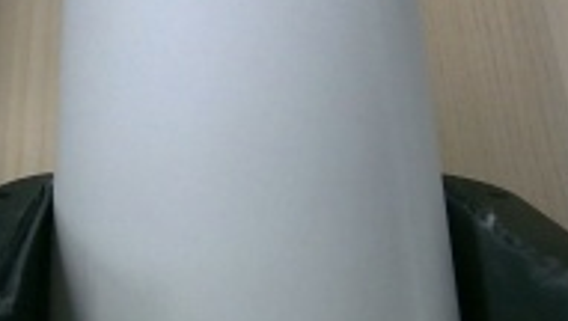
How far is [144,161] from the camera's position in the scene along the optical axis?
0.067m

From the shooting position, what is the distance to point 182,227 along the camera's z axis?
64mm

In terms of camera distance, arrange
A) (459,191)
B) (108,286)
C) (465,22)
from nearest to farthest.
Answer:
(108,286) < (459,191) < (465,22)

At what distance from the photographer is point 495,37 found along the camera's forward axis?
189 mm

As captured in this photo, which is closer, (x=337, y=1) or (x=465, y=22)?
(x=337, y=1)

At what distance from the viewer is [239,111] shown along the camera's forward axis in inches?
2.64

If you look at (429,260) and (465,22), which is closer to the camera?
(429,260)

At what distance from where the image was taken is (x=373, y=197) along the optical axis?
6.9 centimetres

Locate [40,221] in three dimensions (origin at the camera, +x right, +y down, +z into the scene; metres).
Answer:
(-0.029, 0.007, 0.074)

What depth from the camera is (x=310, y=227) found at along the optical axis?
0.065 metres

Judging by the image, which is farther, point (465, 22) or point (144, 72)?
point (465, 22)

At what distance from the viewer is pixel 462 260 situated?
0.082m

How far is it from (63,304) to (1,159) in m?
0.170

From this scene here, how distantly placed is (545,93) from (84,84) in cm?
14.0

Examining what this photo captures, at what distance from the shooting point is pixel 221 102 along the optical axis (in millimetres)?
67

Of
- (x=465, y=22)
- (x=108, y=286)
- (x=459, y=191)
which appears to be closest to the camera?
(x=108, y=286)

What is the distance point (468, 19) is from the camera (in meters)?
0.193

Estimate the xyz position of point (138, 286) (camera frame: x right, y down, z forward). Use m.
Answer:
(-0.015, 0.013, 0.064)

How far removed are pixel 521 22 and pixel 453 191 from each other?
0.119 meters

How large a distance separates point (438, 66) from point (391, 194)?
12.8 centimetres

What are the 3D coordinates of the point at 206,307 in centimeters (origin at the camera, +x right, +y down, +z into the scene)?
(-0.8, 1.4, 6.2)
